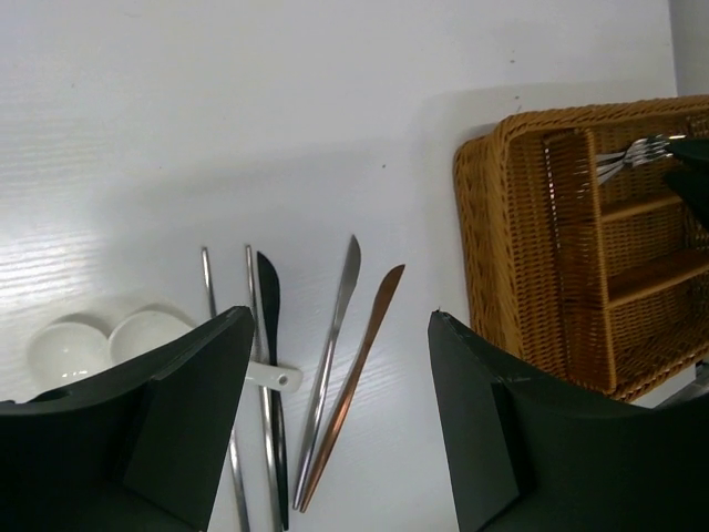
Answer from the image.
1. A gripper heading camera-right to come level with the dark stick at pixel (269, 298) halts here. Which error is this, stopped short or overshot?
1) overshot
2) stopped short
1
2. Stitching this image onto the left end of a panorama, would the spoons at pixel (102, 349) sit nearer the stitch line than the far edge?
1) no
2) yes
1
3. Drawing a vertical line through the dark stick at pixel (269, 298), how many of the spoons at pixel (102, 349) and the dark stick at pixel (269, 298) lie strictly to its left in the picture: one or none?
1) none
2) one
2
